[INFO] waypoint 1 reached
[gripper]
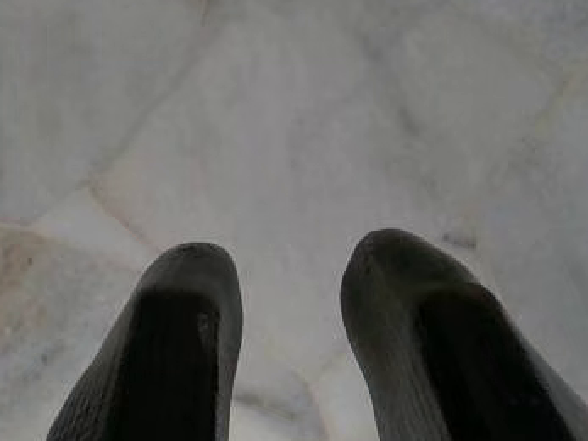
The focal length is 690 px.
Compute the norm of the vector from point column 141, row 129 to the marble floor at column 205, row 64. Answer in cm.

About 10.3 cm.

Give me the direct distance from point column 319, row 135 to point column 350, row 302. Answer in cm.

About 64.6 cm.

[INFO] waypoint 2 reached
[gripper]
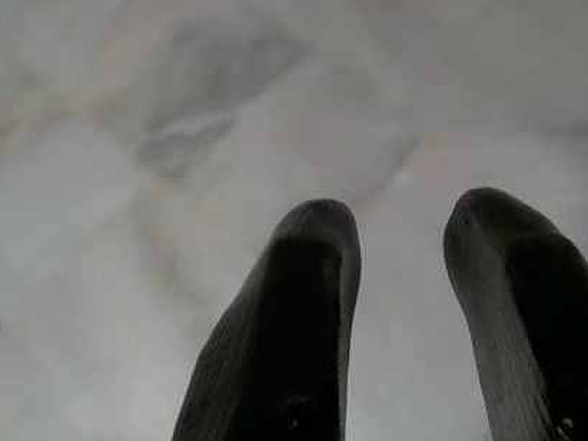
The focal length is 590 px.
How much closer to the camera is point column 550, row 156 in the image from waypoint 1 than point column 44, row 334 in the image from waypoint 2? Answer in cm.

15.8 cm.

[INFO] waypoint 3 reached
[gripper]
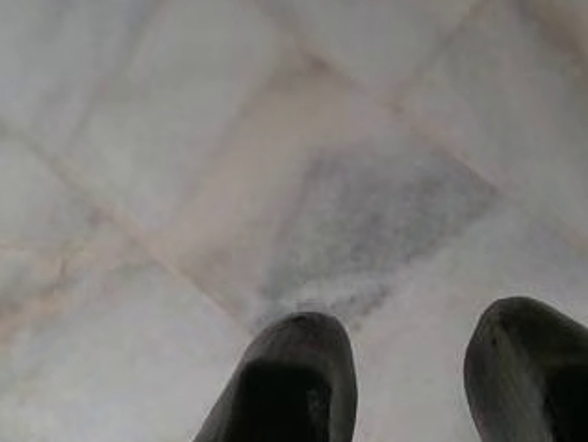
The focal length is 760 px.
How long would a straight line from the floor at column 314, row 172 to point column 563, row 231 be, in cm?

About 24.4 cm.

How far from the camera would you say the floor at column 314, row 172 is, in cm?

About 74.9 cm.

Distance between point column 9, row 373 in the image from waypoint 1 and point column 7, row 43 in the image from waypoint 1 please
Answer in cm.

About 39.9 cm.

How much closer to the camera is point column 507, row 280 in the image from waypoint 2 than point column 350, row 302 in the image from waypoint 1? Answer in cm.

3.2 cm.

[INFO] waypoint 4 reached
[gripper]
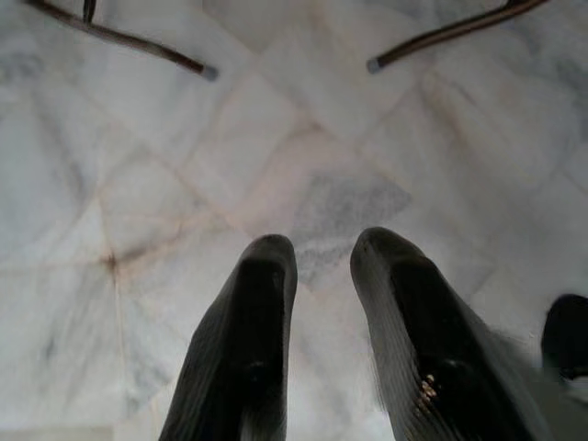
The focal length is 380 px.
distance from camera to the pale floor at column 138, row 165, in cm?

About 78.5 cm.

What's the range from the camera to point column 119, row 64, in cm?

About 83.8 cm.

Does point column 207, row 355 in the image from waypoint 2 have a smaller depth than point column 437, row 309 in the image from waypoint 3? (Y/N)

Y.

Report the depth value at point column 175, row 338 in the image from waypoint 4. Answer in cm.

About 72.1 cm.

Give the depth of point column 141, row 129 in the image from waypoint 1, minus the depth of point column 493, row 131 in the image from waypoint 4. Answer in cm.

10.4 cm.

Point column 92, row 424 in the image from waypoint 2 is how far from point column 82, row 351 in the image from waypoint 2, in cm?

About 9.7 cm.

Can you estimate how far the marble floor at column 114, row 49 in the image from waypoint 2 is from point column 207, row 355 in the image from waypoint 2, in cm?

About 84.0 cm.

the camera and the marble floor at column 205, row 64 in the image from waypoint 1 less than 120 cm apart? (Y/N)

Y.

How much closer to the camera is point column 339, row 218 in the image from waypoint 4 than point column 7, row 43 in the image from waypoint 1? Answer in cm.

12.7 cm.

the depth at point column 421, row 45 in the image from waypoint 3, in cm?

About 74.7 cm.

